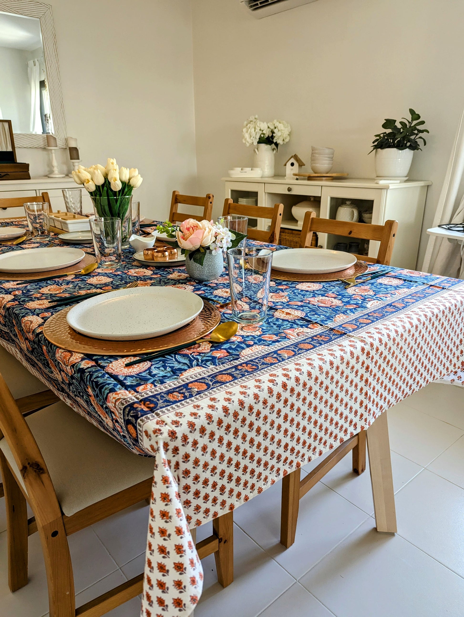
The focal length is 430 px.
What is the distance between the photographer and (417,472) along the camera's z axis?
1.50 metres

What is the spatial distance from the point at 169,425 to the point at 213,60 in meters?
3.96

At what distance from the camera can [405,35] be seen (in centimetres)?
249

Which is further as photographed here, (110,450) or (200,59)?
(200,59)

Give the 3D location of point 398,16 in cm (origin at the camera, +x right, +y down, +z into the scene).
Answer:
(97, -171, 251)

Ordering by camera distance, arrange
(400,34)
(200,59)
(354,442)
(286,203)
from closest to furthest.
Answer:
1. (354,442)
2. (400,34)
3. (286,203)
4. (200,59)

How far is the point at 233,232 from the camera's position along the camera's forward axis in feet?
4.18

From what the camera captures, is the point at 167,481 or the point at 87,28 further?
the point at 87,28

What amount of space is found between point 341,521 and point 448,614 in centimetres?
35

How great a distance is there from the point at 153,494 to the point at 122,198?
1096mm

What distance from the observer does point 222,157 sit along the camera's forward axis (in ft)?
12.8

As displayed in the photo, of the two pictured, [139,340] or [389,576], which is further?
[389,576]

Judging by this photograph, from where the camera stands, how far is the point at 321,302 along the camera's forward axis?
3.40ft

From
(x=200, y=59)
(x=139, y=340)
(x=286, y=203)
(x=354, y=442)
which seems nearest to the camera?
(x=139, y=340)

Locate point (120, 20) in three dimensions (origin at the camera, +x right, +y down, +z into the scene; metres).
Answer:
(-0.91, -2.35, 3.49)

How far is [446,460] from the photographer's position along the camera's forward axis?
1557 millimetres

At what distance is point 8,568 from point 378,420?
1.04 metres

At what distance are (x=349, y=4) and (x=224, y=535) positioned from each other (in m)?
3.10

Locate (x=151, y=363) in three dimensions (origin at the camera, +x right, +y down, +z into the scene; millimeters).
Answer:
(-140, 95, 740)

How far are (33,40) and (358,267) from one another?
10.4 feet

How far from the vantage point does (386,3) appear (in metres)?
2.54

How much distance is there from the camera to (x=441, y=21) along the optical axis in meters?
2.33

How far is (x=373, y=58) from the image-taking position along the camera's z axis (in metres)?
2.68
